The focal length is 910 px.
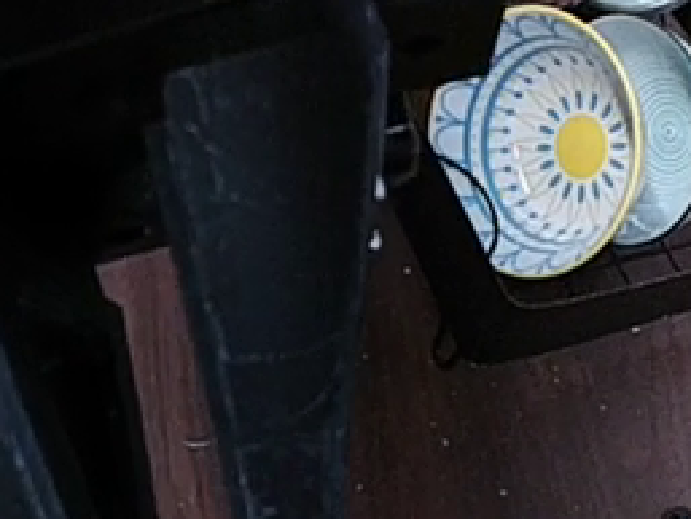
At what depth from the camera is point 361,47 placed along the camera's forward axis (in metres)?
0.08

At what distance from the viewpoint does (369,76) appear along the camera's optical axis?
0.268 ft

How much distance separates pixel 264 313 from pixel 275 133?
0.02 metres

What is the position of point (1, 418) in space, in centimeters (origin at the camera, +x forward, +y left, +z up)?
(7.9, 3.2, -1.4)

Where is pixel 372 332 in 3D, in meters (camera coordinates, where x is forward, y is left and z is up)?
(0.420, -0.012, -0.033)

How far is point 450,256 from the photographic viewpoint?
37.9cm

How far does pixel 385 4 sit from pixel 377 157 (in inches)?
1.03

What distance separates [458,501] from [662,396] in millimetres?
131

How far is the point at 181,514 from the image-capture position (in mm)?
356

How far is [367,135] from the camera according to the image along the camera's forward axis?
0.270 ft

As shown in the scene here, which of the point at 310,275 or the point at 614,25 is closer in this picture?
the point at 310,275

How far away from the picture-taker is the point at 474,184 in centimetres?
44.7

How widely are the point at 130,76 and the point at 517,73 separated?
377 millimetres

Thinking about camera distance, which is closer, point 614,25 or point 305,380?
point 305,380

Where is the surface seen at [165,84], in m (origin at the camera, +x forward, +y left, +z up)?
(0.080, 0.016, 0.016)

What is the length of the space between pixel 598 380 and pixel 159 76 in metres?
0.39

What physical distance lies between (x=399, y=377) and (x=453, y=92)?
0.14 m

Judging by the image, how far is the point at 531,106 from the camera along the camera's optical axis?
447mm

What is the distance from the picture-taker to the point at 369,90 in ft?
0.27

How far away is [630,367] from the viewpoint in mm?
448
